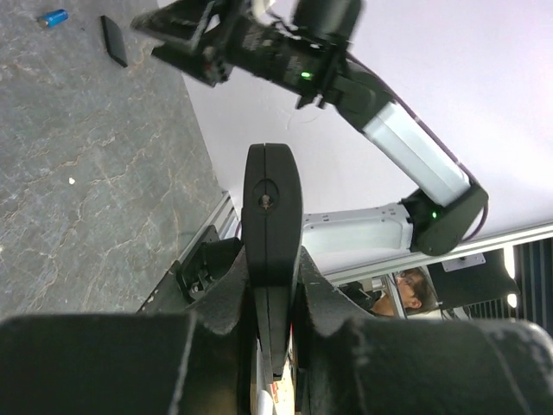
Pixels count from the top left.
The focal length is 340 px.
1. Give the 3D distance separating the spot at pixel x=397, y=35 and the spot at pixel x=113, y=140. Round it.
~62 centimeters
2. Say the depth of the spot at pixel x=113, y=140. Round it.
It's 40 centimeters away.
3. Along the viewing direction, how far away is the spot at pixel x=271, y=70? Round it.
Depth: 39 centimeters.
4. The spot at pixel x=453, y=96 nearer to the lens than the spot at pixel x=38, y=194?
no
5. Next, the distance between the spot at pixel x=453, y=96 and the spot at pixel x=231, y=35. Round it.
It comes to 58 centimeters.
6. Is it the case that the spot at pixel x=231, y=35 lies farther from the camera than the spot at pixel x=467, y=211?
no
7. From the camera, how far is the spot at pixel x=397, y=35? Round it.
71 centimeters from the camera.
